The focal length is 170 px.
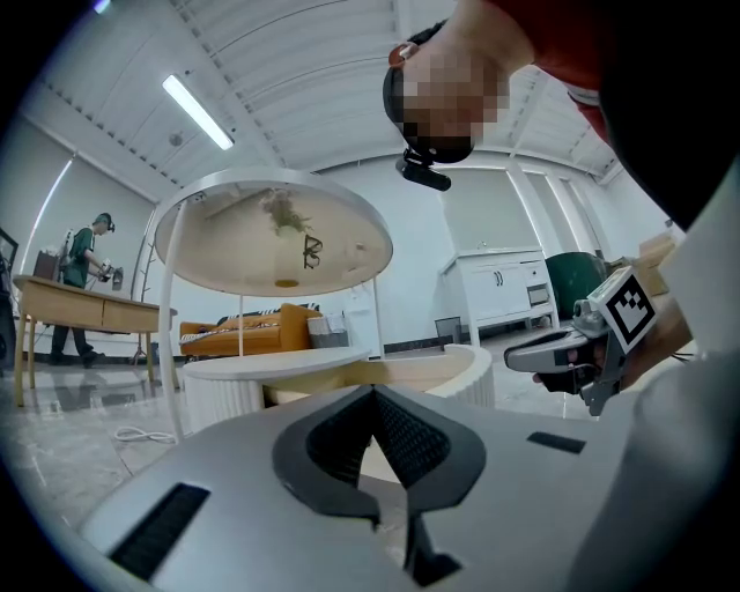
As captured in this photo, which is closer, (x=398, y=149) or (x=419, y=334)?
(x=419, y=334)

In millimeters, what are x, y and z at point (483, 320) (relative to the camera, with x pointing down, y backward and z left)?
(188, -1275, -951)

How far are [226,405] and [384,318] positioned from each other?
173.9cm

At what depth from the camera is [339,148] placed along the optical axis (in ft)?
7.16

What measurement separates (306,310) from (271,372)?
145.7 centimetres

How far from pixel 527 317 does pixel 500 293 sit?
351mm

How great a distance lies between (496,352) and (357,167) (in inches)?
115.81

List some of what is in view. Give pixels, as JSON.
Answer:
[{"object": "drawer", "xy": [457, 371]}]

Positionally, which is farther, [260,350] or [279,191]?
[260,350]

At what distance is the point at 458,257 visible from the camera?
54.05 inches

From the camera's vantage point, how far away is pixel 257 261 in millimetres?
405

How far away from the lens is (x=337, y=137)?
6.533 feet

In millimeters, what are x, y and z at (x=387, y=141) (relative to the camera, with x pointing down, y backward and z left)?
(-2374, -2128, -310)

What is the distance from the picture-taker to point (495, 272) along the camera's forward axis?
52.25 inches

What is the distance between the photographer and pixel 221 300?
2.26 meters

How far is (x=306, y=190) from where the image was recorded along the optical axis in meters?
0.20

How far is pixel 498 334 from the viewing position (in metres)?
1.62

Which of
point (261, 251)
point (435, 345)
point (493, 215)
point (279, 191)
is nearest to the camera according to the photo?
point (279, 191)
